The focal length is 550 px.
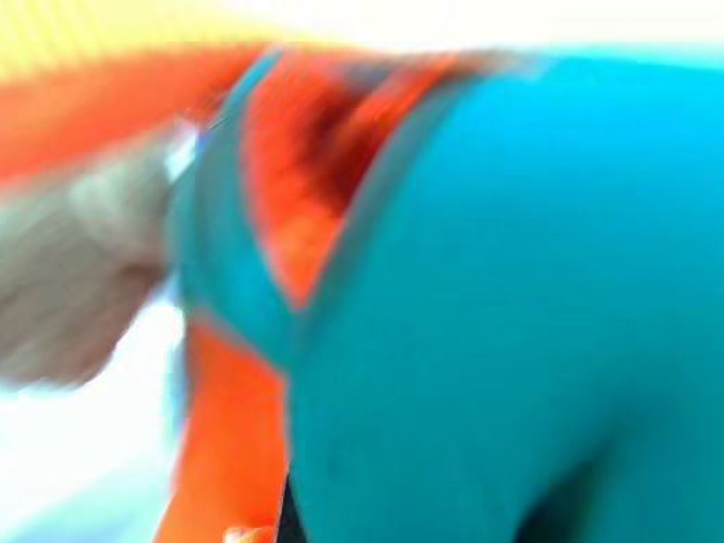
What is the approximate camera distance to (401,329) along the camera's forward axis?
0.205ft

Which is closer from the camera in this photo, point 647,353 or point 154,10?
point 647,353

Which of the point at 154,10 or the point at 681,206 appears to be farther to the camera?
the point at 154,10

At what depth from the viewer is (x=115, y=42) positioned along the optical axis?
80mm

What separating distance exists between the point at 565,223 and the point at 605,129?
0.01 m

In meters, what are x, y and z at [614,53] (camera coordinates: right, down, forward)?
(0.031, -0.027, 0.068)

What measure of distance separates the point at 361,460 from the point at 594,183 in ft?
0.13

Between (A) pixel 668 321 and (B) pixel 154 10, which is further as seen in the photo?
(B) pixel 154 10

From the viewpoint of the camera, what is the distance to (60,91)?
81 mm

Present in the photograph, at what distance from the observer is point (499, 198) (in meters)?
0.06

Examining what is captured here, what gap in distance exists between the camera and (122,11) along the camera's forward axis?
0.08 metres

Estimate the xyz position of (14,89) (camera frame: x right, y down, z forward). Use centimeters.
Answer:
(-5.0, -2.6, 7.9)

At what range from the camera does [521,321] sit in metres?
0.06

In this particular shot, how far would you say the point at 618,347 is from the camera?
5.6 cm

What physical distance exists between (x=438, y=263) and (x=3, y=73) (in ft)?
0.22

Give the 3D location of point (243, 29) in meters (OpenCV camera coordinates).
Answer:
(-0.017, -0.035, 0.080)

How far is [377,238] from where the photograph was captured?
0.07 metres

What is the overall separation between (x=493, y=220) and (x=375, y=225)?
14 mm

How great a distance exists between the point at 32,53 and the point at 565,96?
7.4cm

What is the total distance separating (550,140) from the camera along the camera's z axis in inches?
2.42
